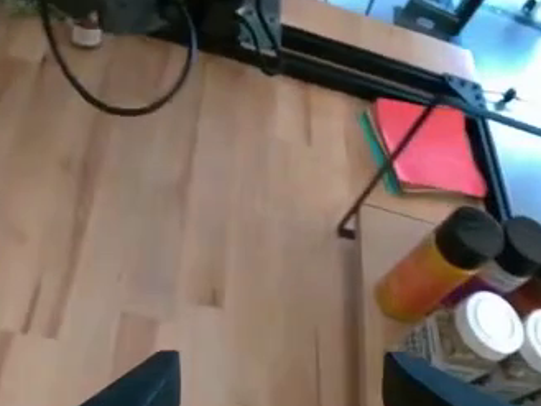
is the pale lid at pixel column 490, row 329 thinner than 10 cm across
Write 1 for yes and 0 for no. Answer: 1
What's the depth to the pale lid at pixel column 490, row 329 (centimetres)? Digits only. Answer: 34.9
